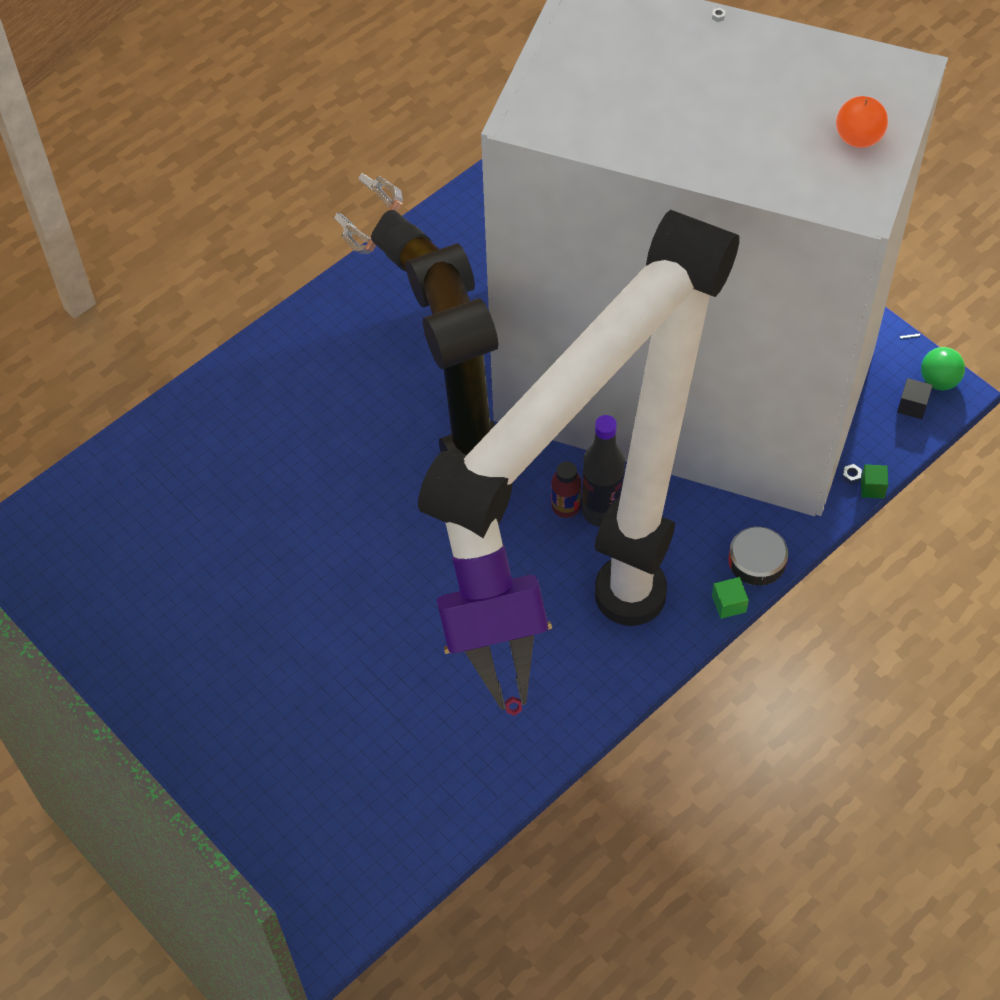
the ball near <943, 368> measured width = 0.06 m
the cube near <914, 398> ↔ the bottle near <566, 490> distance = 0.57 m
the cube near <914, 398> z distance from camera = 2.83 m
